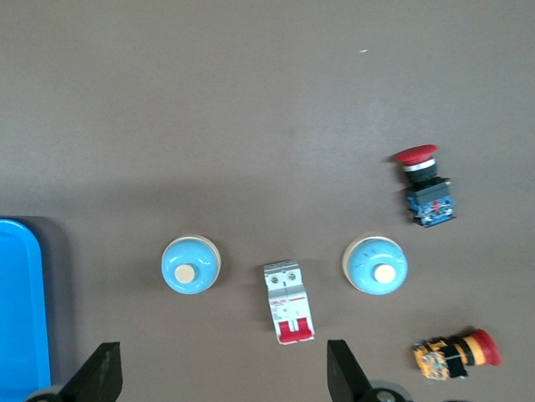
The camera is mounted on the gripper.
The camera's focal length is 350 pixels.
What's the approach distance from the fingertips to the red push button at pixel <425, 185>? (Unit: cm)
19.4 cm
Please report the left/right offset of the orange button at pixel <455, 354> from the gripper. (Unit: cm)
Right: 23.6 cm
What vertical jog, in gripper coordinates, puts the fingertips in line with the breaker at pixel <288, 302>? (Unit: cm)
Down: 3.8 cm
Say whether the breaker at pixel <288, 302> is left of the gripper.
No
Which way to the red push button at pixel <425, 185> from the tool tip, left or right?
Right
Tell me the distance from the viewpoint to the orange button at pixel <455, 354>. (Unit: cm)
37.1 cm
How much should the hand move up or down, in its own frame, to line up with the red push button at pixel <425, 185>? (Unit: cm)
Up: 7.1 cm
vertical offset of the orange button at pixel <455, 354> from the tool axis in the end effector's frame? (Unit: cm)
Down: 10.8 cm
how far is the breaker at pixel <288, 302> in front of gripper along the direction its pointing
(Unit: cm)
16.3 cm
